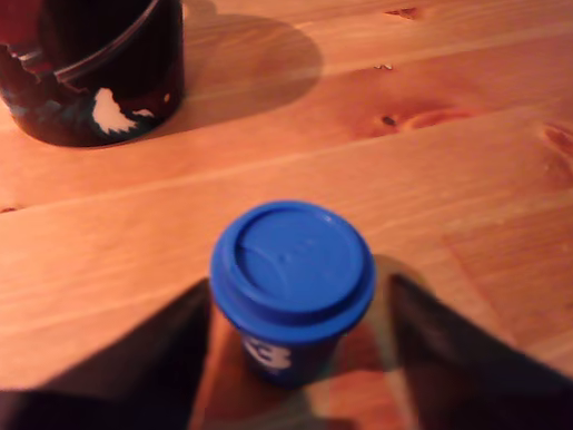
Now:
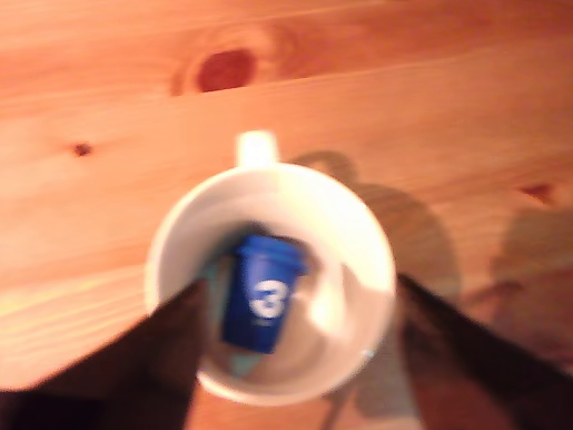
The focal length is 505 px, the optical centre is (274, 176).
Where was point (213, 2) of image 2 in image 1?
out of view
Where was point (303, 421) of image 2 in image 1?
[135, 173]
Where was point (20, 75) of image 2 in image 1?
out of view
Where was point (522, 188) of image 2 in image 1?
[385, 11]
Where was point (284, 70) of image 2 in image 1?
out of view
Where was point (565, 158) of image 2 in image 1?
out of view
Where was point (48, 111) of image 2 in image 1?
out of view
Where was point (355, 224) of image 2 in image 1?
out of view
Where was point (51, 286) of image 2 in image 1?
out of view
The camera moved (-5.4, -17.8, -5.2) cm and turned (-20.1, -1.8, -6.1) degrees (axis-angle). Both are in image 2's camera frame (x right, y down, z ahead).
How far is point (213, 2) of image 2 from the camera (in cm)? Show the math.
In image 1: out of view, so can't triangulate
Depth by eye ≈ 31.6 cm
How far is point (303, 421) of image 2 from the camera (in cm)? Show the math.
In image 1: (135, 173)
Lens distortion: small
Corrected for the turn = (135, 173) rotated by (20.1, 1.8, 6.1) degrees = (154, -27)
Parallax in y = -27 - 421 = -448 px
Pixels from centre = -27 - 176 = -203 px
Depth = (focal length × move down - pixels from centre × move ahead) / parallax = (505 × (-17.8) - (-203) × (-5.2)) / (-448) = (-8989 - 1055.6) / (-448) = -10044.6 / (-448) = 22.4 cm
